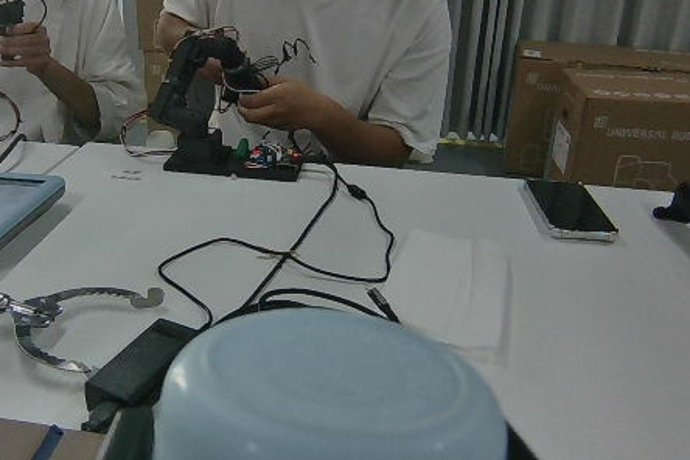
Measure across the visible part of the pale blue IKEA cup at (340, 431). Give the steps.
True size: about 5.9 cm
Opposite edges: (154, 431), (505, 431)
Size in pixels = 505 - 154 = 351 px
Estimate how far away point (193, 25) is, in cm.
142.5
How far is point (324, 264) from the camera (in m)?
0.81
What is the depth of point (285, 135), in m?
1.37
